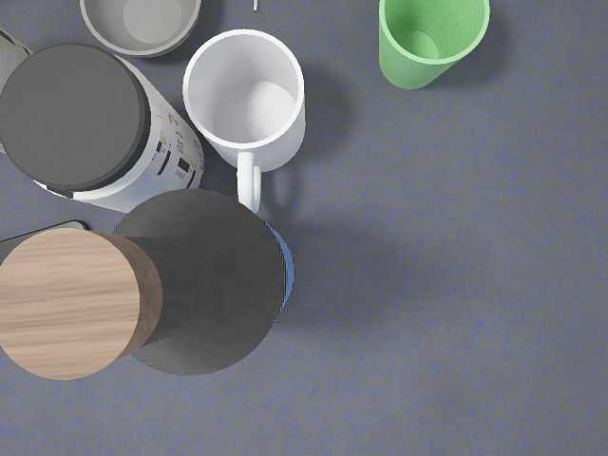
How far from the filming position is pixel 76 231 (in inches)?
4.35

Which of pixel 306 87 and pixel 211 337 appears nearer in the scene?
pixel 211 337

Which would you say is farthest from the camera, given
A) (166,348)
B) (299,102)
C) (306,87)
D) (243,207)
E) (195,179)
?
(306,87)

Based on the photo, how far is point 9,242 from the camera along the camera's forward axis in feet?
1.329

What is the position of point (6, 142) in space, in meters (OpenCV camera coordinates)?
(-0.146, -0.042, 0.271)

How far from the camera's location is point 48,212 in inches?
16.31

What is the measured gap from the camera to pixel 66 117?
27.1 cm

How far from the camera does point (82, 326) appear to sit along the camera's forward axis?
10.9 cm

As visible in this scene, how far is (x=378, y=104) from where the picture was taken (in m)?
0.416

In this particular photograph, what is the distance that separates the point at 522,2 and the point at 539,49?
39 millimetres

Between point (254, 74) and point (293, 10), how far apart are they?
64 mm

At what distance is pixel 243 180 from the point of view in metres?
0.336

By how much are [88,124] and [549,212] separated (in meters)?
0.322

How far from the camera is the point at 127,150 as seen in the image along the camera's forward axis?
0.885 feet

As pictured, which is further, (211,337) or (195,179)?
(195,179)

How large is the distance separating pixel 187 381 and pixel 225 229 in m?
0.242

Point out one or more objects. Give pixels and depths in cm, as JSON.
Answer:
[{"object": "jar", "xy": [95, 129], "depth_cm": 27.1}, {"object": "mug", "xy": [247, 104], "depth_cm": 41.3}]

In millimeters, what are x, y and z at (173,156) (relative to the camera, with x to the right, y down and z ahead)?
(-76, -42, 323)
